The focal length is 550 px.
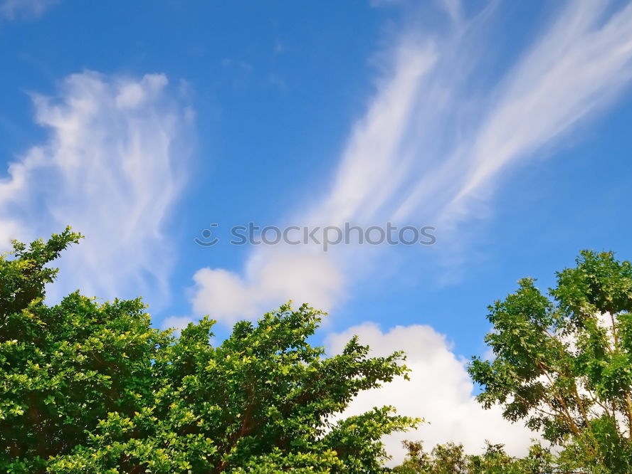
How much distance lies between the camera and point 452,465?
32261mm

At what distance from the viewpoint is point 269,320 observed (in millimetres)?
20310

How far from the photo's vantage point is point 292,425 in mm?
18483

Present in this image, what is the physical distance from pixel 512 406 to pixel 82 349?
2335cm

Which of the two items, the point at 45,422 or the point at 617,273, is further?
the point at 617,273

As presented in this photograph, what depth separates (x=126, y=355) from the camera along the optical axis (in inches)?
679

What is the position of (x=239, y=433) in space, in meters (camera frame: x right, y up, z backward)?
(-2.57, -6.61, -18.54)

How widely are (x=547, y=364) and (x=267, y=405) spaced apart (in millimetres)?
17160

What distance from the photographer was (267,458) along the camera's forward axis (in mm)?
16670

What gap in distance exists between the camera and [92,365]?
666 inches

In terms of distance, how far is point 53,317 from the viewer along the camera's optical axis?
17894mm

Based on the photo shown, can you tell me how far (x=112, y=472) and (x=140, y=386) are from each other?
4122 millimetres

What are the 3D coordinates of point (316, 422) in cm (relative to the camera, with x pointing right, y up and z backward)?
(1, -632, -1883)

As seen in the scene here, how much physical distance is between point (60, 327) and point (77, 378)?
10.4ft

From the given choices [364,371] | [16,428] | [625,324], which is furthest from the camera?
[625,324]

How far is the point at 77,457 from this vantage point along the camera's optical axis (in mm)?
15084

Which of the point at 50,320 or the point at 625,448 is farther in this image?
the point at 625,448

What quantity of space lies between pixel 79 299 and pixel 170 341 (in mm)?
3814

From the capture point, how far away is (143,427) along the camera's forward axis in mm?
17242

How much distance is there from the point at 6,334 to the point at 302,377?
9369 millimetres

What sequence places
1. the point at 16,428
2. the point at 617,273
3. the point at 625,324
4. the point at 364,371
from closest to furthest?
the point at 16,428 < the point at 364,371 < the point at 625,324 < the point at 617,273

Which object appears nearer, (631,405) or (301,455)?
(301,455)

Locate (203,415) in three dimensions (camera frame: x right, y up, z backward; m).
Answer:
(-3.61, -5.73, -17.67)
